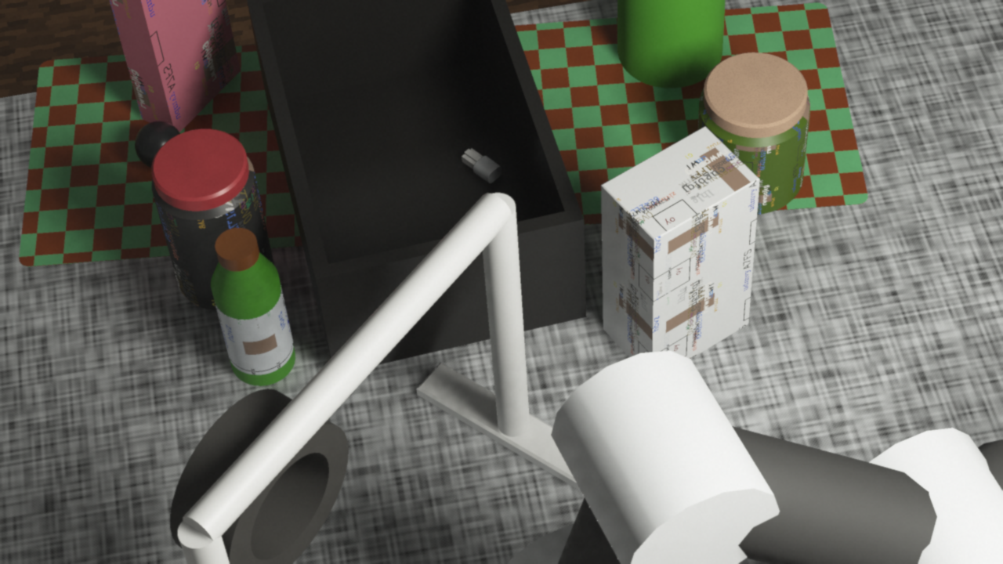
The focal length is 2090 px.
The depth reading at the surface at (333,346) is 157 cm.
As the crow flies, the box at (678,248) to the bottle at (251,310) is 31 cm.
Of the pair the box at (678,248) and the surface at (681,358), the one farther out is the box at (678,248).
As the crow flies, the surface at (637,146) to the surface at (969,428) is 37 cm.
